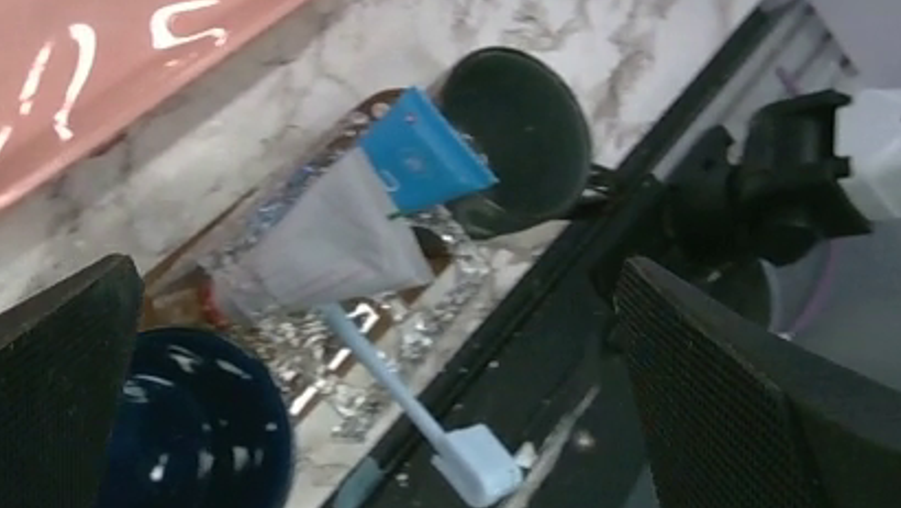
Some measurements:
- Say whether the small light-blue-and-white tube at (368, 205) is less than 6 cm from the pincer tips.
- No.
